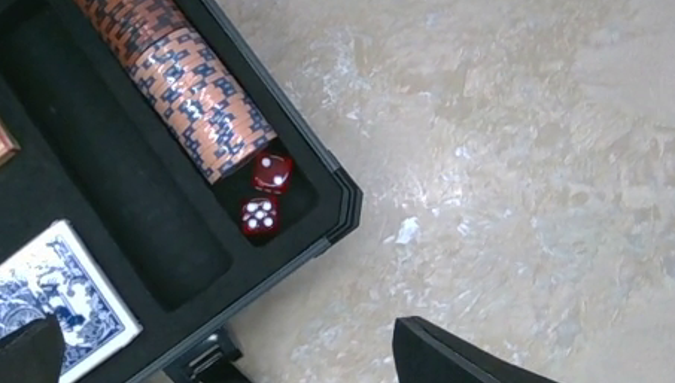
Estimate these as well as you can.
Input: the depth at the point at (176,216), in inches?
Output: 12.3 inches.
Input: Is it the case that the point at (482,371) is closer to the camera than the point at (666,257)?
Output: Yes.
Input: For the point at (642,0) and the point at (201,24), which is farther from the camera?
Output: The point at (642,0).
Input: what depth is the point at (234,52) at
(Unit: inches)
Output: 12.2 inches.
